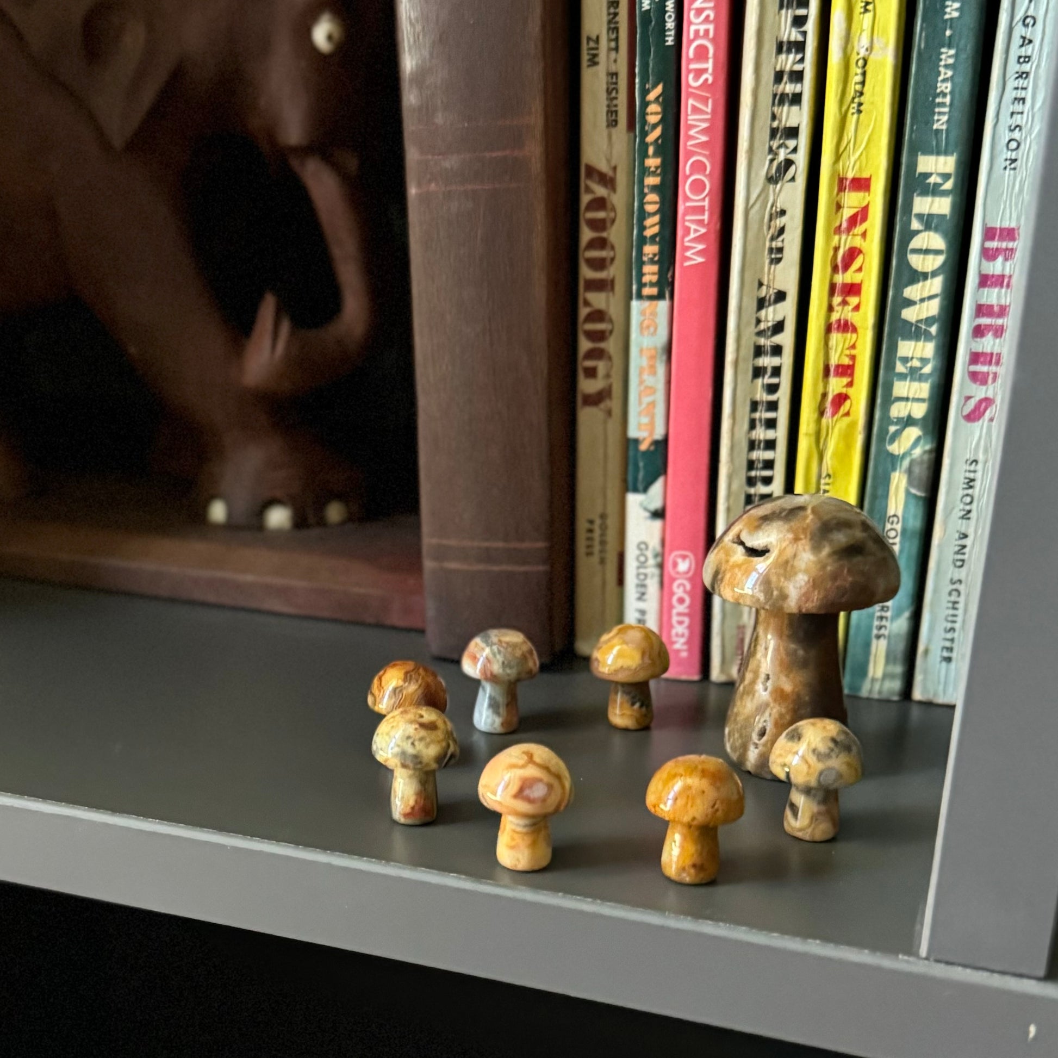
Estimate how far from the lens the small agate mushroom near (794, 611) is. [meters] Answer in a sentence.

The estimated depth of the small agate mushroom near (794, 611) from the camera is 0.279 m.

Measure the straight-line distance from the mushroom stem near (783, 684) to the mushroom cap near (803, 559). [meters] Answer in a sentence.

distance from the mushroom stem near (783, 684) to the mushroom cap near (803, 559) is roughly 0.029 m

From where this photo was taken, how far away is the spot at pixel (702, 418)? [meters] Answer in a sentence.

The distance from the camera to the spot at pixel (702, 418) is 0.318 m.

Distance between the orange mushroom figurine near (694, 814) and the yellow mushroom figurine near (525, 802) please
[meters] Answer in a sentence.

Taking depth into account, the orange mushroom figurine near (694, 814) and the yellow mushroom figurine near (525, 802) are 0.027 m apart.

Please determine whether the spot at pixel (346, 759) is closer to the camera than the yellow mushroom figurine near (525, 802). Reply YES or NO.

NO

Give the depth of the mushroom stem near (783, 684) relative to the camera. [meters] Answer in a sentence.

The range from the camera to the mushroom stem near (783, 684) is 0.294 m.

